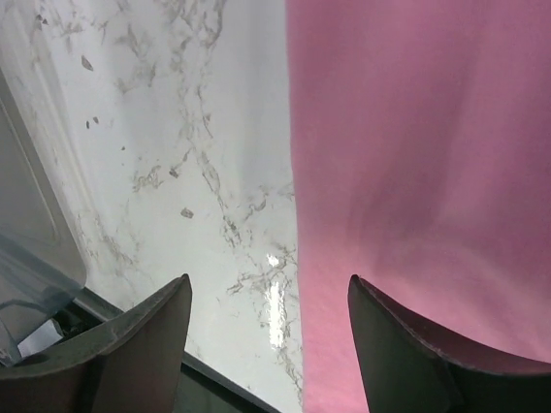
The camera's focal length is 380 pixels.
How far away from the viewer does the pink cloth near (x=437, y=111) sit, in millimeters? Number only. 124
Relative to my fingertips, how far to the side is the pink cloth near (x=437, y=111), in millimeters? Number only. Count right as positive. 56
